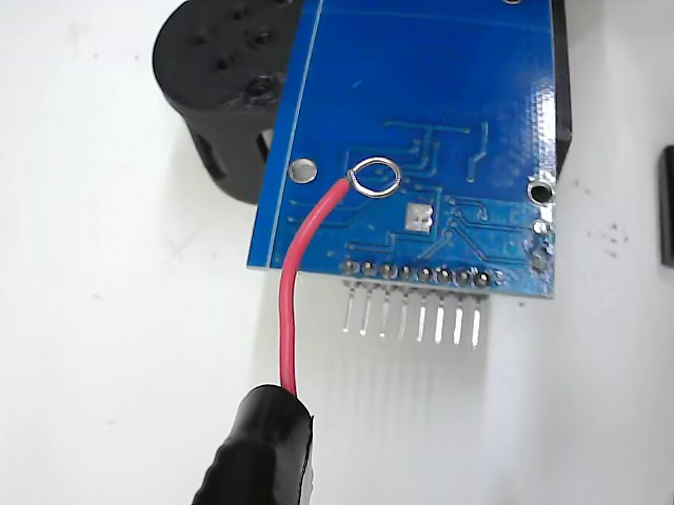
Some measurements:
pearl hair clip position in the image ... Pearl hair clip not visible
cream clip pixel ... Cream clip not visible
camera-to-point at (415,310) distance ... 27.8 centimetres
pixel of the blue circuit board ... (422,104)
